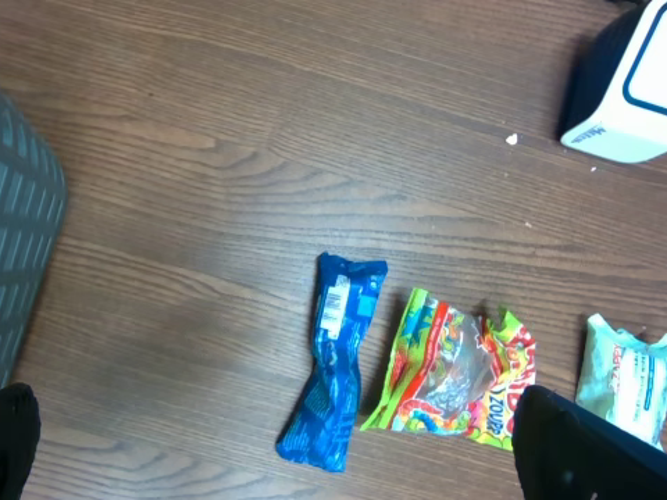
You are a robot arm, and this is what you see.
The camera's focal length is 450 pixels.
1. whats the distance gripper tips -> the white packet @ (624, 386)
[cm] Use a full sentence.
The distance from the fingertips to the white packet @ (624, 386) is 44.1 centimeters.
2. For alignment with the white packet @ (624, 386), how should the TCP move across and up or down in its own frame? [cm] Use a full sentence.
The alignment correction needed for the white packet @ (624, 386) in the end effector's frame is 31.3 centimeters to the right and 20.8 centimeters down.
